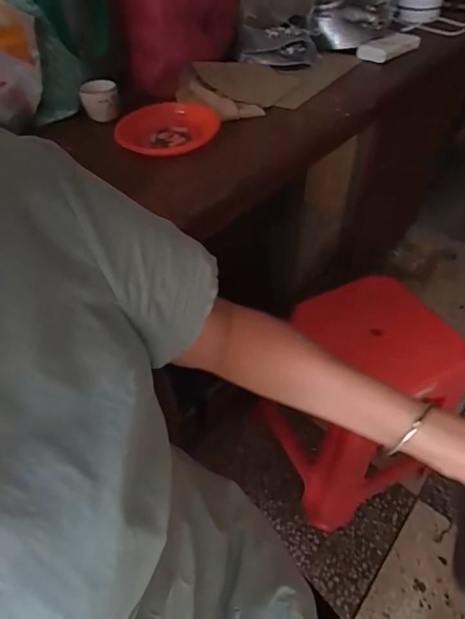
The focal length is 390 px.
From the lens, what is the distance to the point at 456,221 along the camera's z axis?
1.69m

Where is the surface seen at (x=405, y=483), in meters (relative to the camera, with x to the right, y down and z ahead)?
(0.460, 0.463, 1.036)

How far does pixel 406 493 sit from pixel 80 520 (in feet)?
3.49

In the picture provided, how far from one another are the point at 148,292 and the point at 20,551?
0.471 ft

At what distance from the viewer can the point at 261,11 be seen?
3.089 feet

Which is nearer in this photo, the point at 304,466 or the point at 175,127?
the point at 175,127

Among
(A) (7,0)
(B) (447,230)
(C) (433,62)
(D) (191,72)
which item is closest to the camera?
(A) (7,0)

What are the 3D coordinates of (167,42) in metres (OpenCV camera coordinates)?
(-0.123, -0.509, 0.742)

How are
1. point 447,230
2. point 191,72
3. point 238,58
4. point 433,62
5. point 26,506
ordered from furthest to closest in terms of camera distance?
point 447,230
point 433,62
point 238,58
point 191,72
point 26,506

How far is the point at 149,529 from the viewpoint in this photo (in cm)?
21.2

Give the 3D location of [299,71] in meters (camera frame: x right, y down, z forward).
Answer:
(0.154, -0.548, 0.897)

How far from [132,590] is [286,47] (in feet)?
3.29

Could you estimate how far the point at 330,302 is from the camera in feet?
2.72

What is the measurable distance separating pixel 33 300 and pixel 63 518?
10.1cm

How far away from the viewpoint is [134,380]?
0.22 meters

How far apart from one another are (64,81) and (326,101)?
493 millimetres

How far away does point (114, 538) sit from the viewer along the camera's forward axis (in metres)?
0.19

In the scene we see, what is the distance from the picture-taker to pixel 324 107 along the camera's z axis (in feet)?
2.50

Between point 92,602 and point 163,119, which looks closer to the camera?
point 92,602

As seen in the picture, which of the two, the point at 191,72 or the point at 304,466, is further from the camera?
the point at 304,466

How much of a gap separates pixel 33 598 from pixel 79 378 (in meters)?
0.10

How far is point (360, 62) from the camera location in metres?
0.95

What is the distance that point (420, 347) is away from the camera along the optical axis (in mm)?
764
